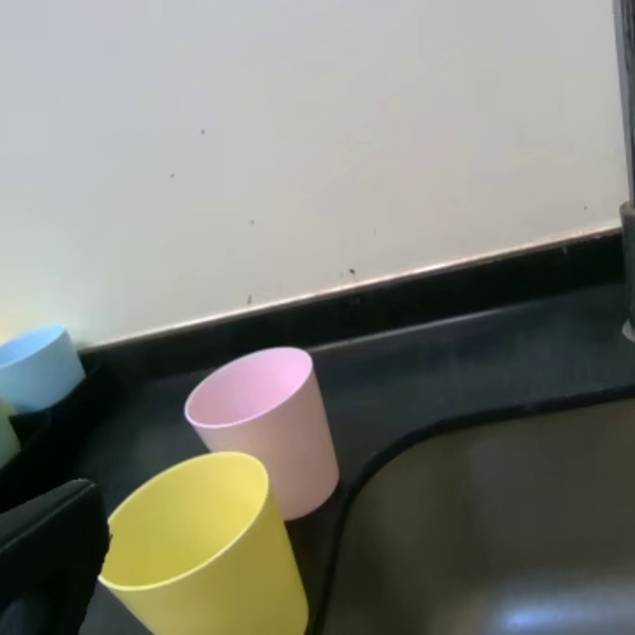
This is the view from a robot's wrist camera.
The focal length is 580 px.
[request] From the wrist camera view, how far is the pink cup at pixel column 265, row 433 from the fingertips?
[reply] About 0.221 m straight-line.
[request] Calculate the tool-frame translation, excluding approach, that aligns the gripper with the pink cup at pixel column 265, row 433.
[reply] Move the gripper 0.068 m left and 0.121 m down.
